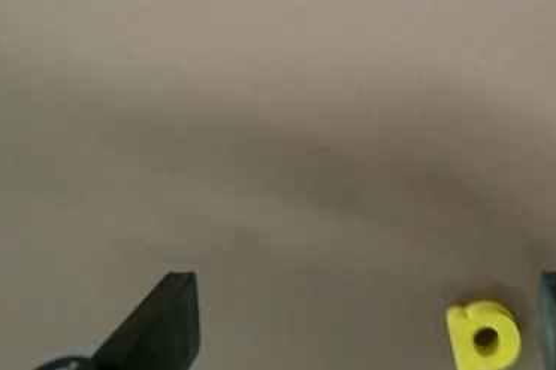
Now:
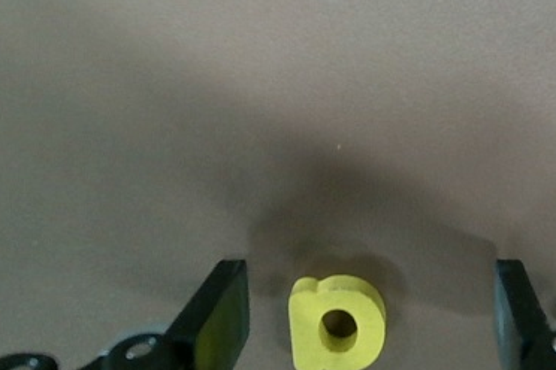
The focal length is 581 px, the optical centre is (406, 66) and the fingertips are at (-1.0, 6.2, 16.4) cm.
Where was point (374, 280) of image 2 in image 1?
[505, 302]
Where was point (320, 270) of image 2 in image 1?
[465, 298]
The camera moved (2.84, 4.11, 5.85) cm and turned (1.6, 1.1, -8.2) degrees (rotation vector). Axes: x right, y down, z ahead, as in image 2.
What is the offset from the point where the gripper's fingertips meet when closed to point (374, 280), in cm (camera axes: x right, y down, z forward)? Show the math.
In image 1: (505, 302)
Lens distortion: small
Without the rotation = (505, 302) rotated by (-1.6, -1.1, 8.2) degrees = (459, 332)
Parallax in x = 459 − 374 = 85 px
Pixels from centre = 459 − 406 = 53 px
Depth = (focal length × move right − pixels from centre × move ahead) / parallax = (581 × 2.84 − 53 × 5.85) / 85 = (1650.04 − 310.05) / 85 = 1339.99 / 85 = 15.8 cm
Right of the camera = (x − centre x) × depth / focal length = (374 − 406) × 15.8 / 581 = -0.9 cm
Down from the camera = (y − centre y) × depth / focal length = (280 − 66) × 15.8 / 581 = 5.8 cm
Offset = (right, down, depth) − fingertips = (-0.9, 5.8, 15.8) − (-1.0, 6.2, 16.4) = (0.1, -0.4, -0.6) cm
Between the fingers? yes
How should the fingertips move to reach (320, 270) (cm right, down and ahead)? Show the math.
In image 1: (465, 298)
Lens distortion: small
Without the rotation = (465, 298) rotated by (-1.6, -1.1, 8.2) degrees = (419, 322)
Parallax in x = 419 − 320 = 99 px
Pixels from centre = 419 − 406 = 13 px
Depth = (focal length × move right − pixels from centre × move ahead) / parallax = (581 × 2.84 − 13 × 5.85) / 99 = (1650.04 − 76.05) / 99 = 1573.99 / 99 = 15.9 cm
Right of the camera = (x − centre x) × depth / focal length = (320 − 406) × 15.9 / 581 = -2.4 cm
Down from the camera = (y − centre y) × depth / focal length = (270 − 66) × 15.9 / 581 = 5.6 cm
Offset = (right, down, depth) − fingertips = (-2.4, 5.6, 15.9) − (-1.0, 6.2, 16.4) = (-1.4, -0.6, -0.5) cm
Between the fingers? yes
